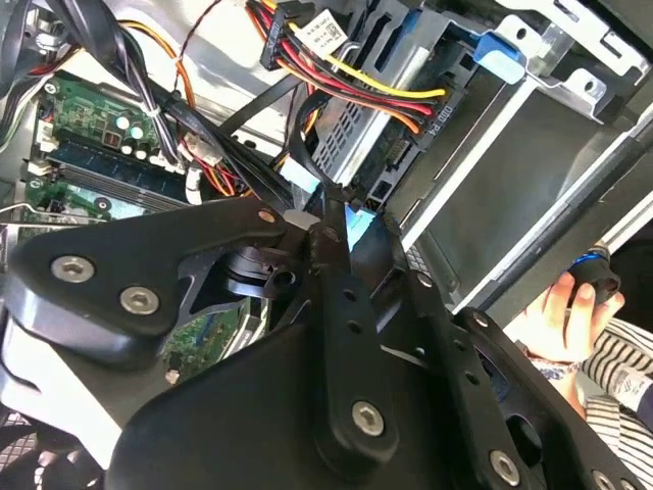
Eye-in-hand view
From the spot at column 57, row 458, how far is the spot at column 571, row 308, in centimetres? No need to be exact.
45 cm
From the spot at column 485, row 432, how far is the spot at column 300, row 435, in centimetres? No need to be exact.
3 cm
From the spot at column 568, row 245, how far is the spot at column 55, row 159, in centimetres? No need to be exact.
28 cm
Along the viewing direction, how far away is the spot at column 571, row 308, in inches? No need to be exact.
15 in
